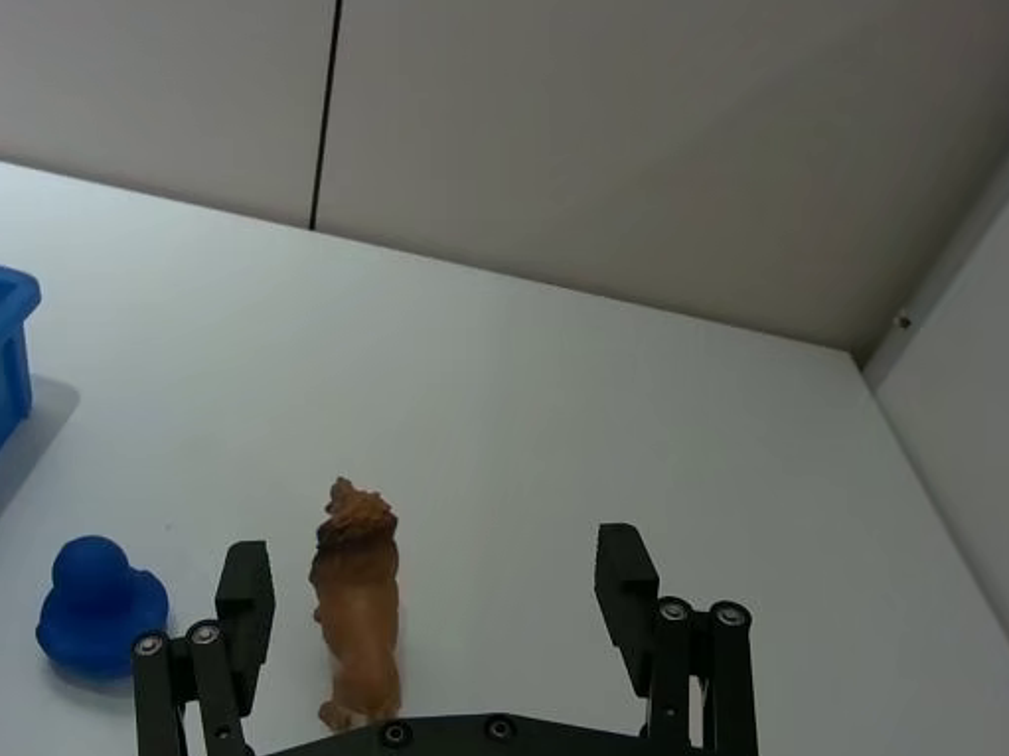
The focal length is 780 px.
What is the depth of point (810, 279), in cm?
55.9
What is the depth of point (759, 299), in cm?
57.5
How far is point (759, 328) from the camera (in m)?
0.589
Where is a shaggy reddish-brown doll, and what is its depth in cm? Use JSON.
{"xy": [356, 561], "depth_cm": 28.4}
